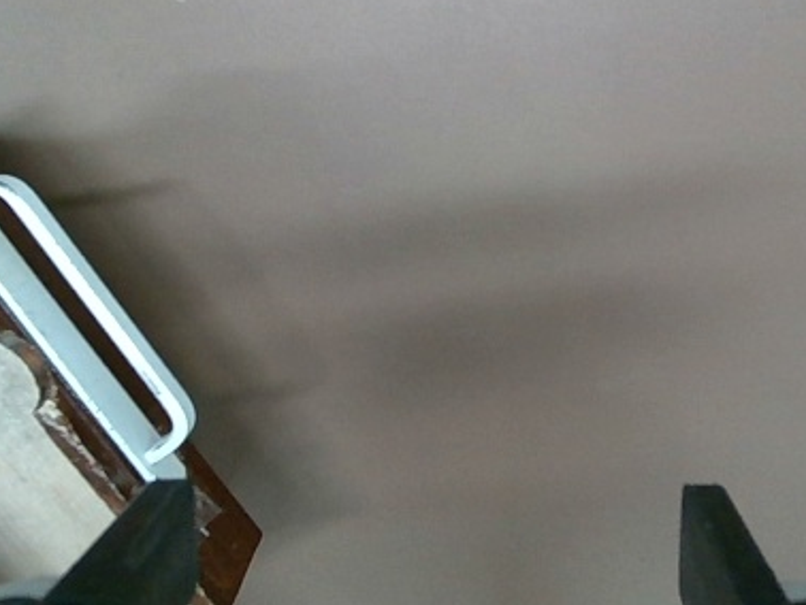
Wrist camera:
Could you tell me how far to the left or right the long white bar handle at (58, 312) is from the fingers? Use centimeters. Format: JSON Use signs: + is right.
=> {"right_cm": -20.7}
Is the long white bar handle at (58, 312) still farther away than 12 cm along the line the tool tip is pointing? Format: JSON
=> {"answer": true}
